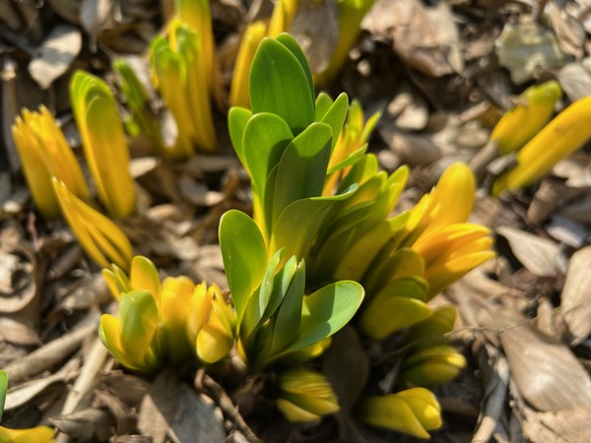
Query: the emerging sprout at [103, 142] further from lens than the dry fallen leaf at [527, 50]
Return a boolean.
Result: false
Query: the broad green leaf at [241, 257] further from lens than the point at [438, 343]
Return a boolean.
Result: false
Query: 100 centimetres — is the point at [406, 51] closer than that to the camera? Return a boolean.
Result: true
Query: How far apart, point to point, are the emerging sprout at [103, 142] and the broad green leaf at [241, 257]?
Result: roughly 117 millimetres
